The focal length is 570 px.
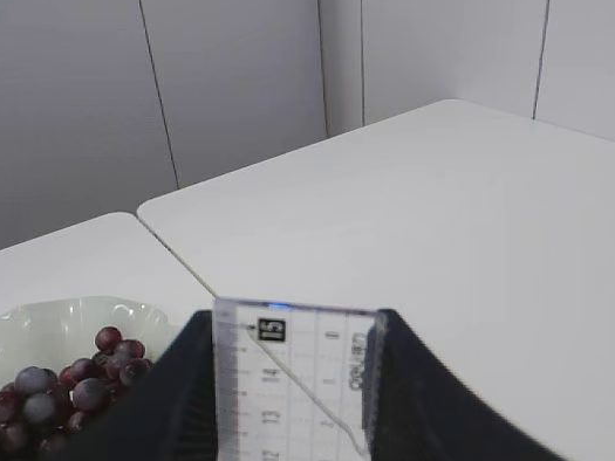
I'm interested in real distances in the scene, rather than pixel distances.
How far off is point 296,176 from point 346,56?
57.4 centimetres

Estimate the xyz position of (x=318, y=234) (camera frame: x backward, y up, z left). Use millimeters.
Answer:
(-659, -5, -12)

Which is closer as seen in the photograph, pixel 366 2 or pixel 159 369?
pixel 159 369

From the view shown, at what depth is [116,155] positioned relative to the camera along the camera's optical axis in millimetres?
1080

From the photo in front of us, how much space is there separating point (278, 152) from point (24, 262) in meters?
0.765

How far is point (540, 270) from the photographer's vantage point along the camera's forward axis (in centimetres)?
56.8

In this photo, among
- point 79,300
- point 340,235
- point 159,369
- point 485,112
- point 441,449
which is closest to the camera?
point 441,449

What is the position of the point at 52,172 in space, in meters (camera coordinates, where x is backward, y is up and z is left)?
(-1.018, 0.103, 0.455)

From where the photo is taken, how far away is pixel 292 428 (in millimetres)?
114

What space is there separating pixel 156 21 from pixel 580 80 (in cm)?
72.2

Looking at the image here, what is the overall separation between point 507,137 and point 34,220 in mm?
816

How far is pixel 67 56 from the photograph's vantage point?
0.964 metres

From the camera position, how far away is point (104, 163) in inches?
42.23

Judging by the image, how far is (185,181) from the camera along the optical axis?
1.203 m

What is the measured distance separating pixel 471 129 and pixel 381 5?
381mm

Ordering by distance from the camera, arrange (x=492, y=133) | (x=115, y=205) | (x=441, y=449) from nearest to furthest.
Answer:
(x=441, y=449) < (x=492, y=133) < (x=115, y=205)

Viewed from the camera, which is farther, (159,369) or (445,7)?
(445,7)

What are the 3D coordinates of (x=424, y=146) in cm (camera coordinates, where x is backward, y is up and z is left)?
(-86.0, 12.6, -17.5)

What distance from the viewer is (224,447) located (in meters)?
0.117

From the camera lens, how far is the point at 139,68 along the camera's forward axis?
1050 mm

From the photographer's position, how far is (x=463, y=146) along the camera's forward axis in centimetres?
84.9

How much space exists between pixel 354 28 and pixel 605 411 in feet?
3.223

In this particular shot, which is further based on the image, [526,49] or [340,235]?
[526,49]
